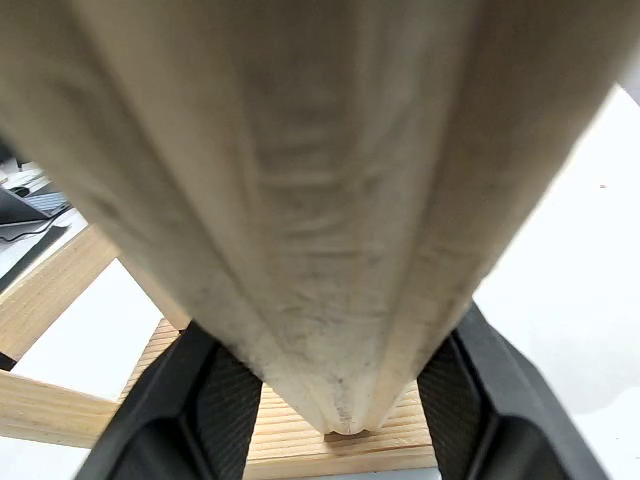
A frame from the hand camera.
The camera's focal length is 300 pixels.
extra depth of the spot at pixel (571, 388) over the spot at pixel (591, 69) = 15.0cm
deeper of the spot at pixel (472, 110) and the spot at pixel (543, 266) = The spot at pixel (543, 266)
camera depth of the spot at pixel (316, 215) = 4.0cm
